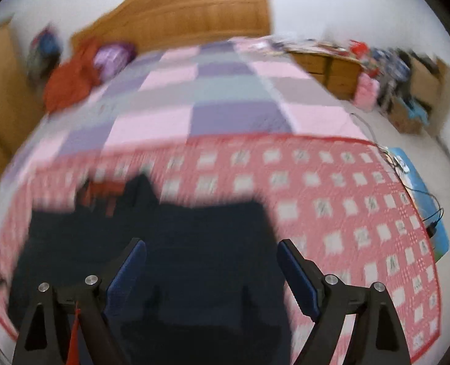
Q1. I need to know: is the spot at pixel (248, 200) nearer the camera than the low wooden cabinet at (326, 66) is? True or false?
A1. True.

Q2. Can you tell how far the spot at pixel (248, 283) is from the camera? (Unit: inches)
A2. The range from the camera to the spot at pixel (248, 283) is 10.4 inches.

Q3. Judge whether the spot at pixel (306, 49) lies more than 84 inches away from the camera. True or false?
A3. False.

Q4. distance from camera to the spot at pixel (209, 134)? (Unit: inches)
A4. The z-distance from the camera to the spot at pixel (209, 134) is 21.3 inches.

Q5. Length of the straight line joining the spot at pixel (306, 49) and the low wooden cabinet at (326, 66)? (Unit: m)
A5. The spot at pixel (306, 49) and the low wooden cabinet at (326, 66) are 0.256 meters apart.

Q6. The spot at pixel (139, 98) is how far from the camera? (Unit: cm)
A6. In this image, the depth of the spot at pixel (139, 98) is roughly 77.6 centimeters.

